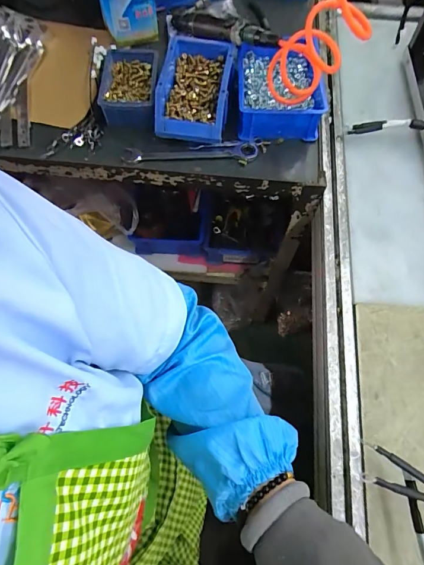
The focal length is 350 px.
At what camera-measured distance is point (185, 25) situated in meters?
0.719

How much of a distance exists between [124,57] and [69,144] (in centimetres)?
19.8

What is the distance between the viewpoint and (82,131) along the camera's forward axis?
64.1 centimetres

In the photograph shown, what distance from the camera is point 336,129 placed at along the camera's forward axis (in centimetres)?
66.7

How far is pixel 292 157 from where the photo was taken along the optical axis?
24.29 inches

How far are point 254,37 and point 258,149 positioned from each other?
0.176 m

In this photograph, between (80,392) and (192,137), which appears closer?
(80,392)

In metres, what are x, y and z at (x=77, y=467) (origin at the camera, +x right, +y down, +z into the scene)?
(-0.083, 0.116, 0.217)

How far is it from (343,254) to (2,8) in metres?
0.824

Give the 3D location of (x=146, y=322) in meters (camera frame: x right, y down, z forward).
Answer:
(-0.054, 0.034, 0.294)

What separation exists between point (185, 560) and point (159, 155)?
0.642 metres

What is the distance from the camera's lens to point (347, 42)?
76.4 centimetres

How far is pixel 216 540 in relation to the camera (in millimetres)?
1028

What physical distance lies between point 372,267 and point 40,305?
499 mm

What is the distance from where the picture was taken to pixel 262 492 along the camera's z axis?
0.272m

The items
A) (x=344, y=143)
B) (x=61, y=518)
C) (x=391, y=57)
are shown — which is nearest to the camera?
(x=61, y=518)

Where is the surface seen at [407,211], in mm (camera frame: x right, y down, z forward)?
(334, -120, 593)

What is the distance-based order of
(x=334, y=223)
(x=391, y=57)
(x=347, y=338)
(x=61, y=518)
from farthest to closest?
(x=391, y=57) → (x=334, y=223) → (x=347, y=338) → (x=61, y=518)

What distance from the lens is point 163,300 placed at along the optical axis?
12.49 inches

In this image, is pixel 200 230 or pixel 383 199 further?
pixel 200 230

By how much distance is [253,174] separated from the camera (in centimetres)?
61.3

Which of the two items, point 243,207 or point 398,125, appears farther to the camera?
point 243,207

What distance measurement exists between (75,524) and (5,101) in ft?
2.363
